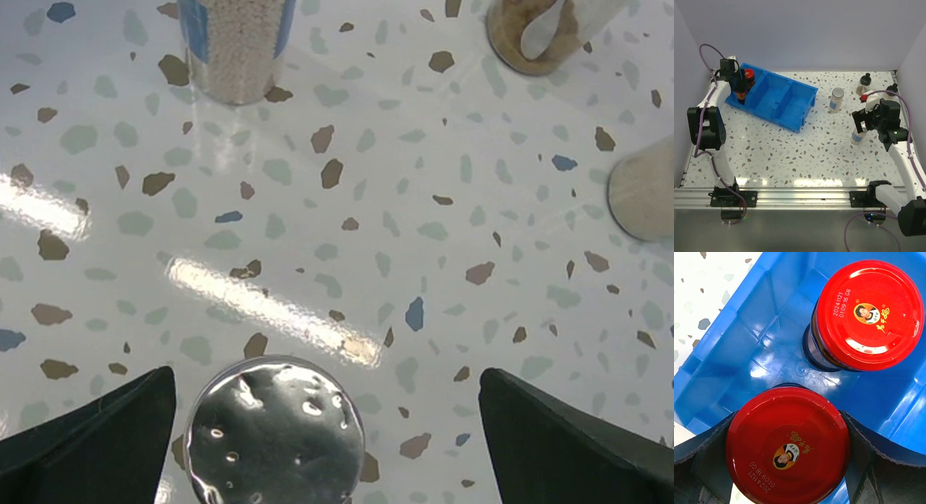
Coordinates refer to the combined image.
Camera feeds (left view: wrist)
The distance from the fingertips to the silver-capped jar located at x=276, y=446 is 0.031m.
